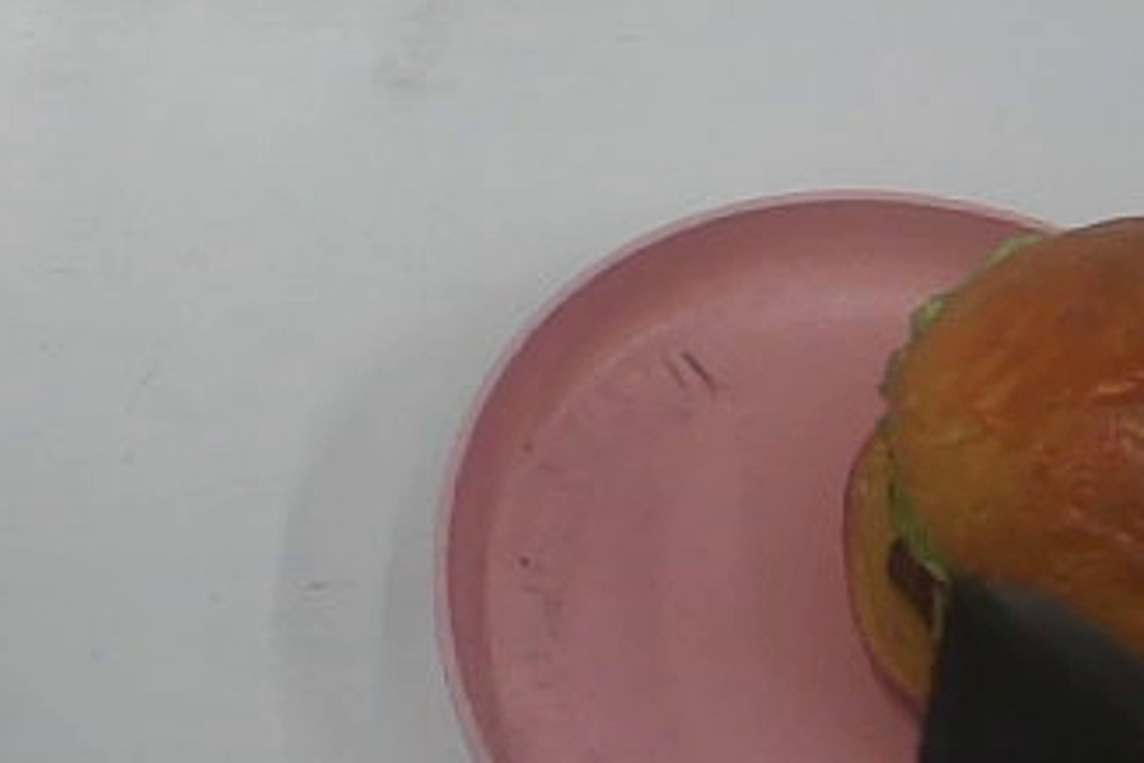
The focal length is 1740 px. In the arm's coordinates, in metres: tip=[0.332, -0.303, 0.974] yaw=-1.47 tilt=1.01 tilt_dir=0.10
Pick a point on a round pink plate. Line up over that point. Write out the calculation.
Round pink plate: pixel (659, 649)
Where the gripper would land: below the picture
Error right in the picture ≈ 0.059 m
Error up in the picture ≈ 0.114 m
Picture right, in the arm's axes = (cos(yaw), sin(yaw)) = (cos(-1.47), sin(-1.47)) = (0.101, -0.995)
Picture up, in the arm's axes = (-sin(yaw), cos(yaw)) = (0.995, 0.101)
Move = error right × picture right + error up × picture up = 0.059 × (0.101, -0.995) + 0.114 × (0.995, 0.101) = (0.119, -0.047) m
Goal = tip + move = (0.332, -0.303) + (0.119, -0.047) = (0.451, -0.350) m
Length of the move = √(0.119² + (-0.047)²) = 0.128 m
Already lined up (within 0.02 m)? 0.128 ≥ 0.02, so no
